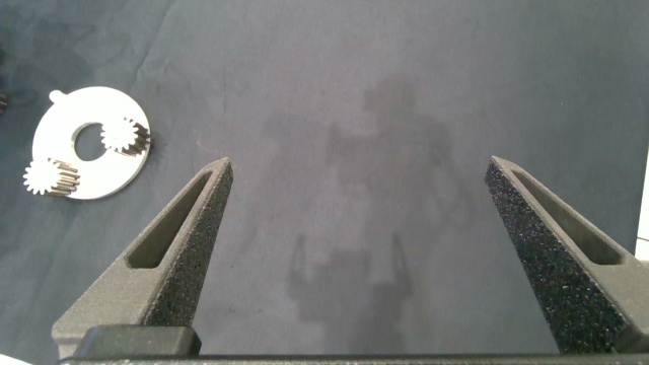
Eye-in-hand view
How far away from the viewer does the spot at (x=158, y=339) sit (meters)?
0.06 m

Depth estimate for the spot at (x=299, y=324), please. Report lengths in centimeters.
36 cm

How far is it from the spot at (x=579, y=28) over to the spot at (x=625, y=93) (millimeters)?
96 mm

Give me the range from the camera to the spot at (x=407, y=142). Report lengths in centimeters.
39 cm

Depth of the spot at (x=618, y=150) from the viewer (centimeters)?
38 cm

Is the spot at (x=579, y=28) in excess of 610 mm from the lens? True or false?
false

